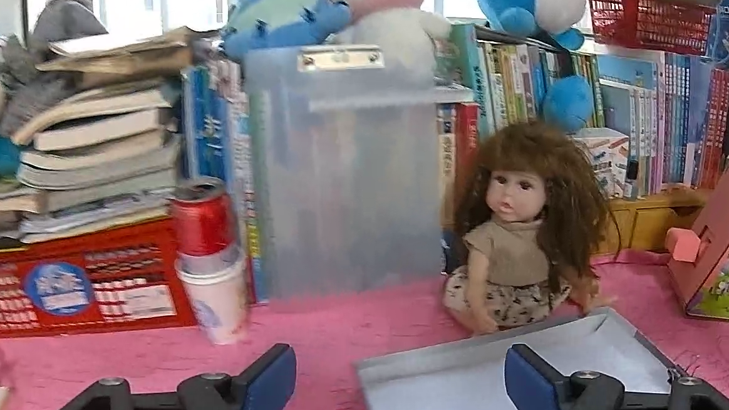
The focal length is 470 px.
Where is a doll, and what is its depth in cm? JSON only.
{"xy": [532, 213], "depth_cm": 50.6}
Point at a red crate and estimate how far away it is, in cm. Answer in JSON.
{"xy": [115, 278], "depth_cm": 48.8}
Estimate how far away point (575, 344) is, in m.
0.495
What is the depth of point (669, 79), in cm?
62.5
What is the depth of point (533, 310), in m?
0.548
